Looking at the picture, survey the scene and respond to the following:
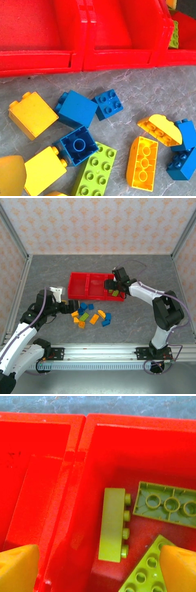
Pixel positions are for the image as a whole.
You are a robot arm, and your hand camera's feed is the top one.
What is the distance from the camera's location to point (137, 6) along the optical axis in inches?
12.89

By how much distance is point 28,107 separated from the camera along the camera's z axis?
9.14 inches

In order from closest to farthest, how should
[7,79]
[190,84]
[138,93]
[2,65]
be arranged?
1. [2,65]
2. [7,79]
3. [138,93]
4. [190,84]

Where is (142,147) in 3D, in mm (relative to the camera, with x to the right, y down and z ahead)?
(59, 66, 281)

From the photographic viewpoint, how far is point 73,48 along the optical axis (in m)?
0.261

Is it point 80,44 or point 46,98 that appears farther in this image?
point 46,98

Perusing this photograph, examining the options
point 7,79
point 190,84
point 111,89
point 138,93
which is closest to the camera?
point 7,79

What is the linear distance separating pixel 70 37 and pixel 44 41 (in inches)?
1.70

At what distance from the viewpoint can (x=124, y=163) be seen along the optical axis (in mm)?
289

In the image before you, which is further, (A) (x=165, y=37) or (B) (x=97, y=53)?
(A) (x=165, y=37)

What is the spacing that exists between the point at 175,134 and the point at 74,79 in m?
0.161

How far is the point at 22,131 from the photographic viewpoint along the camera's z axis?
0.253m

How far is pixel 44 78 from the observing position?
0.281m

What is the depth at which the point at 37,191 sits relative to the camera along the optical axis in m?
0.213

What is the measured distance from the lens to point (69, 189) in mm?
253

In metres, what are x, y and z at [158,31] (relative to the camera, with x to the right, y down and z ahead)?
(0.086, -0.095, 0.294)

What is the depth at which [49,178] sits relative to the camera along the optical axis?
0.220m

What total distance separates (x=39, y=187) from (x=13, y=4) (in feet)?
0.752

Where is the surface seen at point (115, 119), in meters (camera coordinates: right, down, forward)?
(0.026, 0.030, 0.303)

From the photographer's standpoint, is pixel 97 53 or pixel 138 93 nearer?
pixel 97 53

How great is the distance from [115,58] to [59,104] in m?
0.096

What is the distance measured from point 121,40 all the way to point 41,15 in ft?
0.419

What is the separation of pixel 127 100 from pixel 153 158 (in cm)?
9.0
